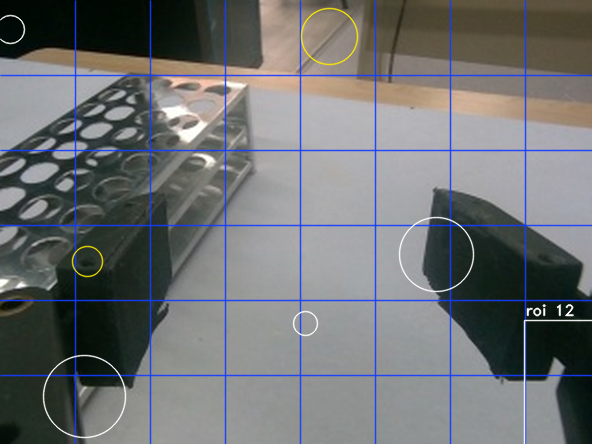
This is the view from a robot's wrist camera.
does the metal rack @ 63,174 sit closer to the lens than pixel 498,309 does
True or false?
false
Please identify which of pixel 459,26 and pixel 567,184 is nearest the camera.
pixel 567,184
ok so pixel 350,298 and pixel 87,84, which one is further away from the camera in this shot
pixel 87,84
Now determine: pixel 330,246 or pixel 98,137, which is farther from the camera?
pixel 330,246
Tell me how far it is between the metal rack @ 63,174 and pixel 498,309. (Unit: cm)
20.6
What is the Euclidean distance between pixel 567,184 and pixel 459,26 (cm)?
124.5
